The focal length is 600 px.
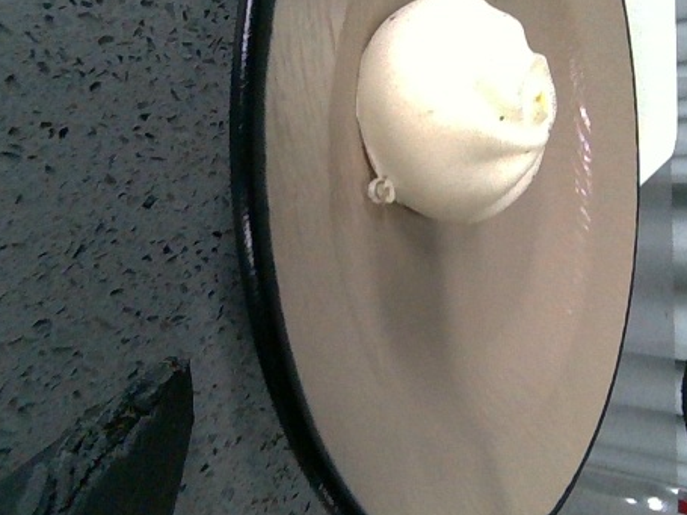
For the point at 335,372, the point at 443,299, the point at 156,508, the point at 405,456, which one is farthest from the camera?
the point at 443,299

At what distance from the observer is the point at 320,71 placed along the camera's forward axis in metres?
0.110

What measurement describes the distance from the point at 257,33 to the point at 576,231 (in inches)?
7.29

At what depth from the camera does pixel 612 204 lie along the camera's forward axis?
0.795ft

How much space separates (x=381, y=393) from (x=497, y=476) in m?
0.063

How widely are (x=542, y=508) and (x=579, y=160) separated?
13.4cm

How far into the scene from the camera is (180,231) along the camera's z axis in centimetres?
13.6

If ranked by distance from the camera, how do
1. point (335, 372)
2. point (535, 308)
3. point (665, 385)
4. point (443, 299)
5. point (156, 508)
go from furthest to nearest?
point (665, 385)
point (535, 308)
point (443, 299)
point (335, 372)
point (156, 508)

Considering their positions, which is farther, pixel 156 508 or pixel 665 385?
pixel 665 385

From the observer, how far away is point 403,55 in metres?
0.133

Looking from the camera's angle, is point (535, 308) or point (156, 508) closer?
point (156, 508)

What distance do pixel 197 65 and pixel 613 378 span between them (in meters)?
0.190

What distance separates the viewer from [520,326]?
0.217 metres

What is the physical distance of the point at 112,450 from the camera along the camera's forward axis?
77 millimetres

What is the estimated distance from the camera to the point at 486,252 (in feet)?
0.684

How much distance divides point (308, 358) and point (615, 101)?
19.6 cm

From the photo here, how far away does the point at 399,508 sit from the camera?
12.5cm

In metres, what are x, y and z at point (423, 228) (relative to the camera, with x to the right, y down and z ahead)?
(0.024, -0.009, 0.176)

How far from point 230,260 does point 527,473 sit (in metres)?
0.113

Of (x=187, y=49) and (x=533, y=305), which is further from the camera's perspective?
(x=533, y=305)

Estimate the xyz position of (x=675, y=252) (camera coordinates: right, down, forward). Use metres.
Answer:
(0.334, -0.004, 0.584)

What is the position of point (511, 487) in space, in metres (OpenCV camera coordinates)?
(0.049, 0.068, 0.175)

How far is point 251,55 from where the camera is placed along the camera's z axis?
0.088 metres
